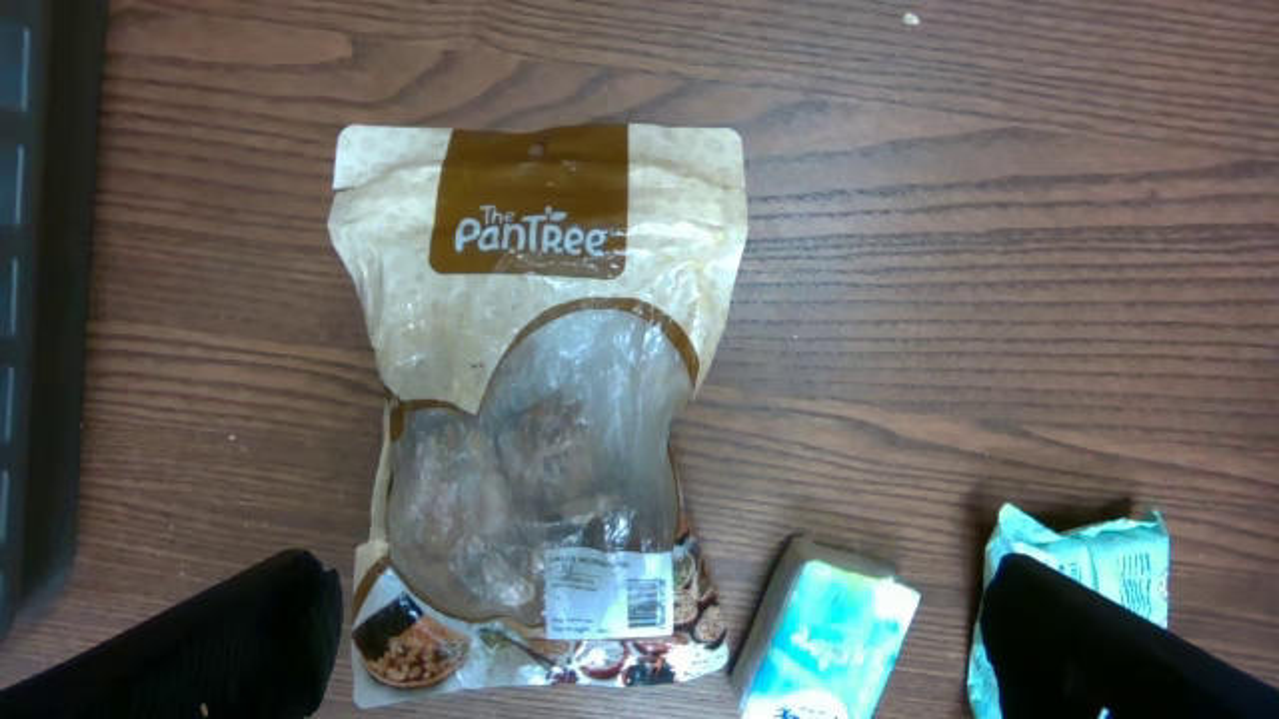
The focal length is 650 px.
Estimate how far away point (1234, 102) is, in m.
0.256
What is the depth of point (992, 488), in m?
0.275
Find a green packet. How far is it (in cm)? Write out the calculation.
Position in the image: (836, 610)
Endpoints: (755, 617), (888, 672)
Size in pixels = √((888 − 755)² + (672 − 617)²) = 144 px
True size ≈ 5.6 cm
Depth = focal length × true size / size in pixels = 650 × 5.6 / 144 = 25.3 cm
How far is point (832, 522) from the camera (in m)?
0.276
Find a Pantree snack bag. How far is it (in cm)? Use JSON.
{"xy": [540, 246], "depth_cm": 23.0}
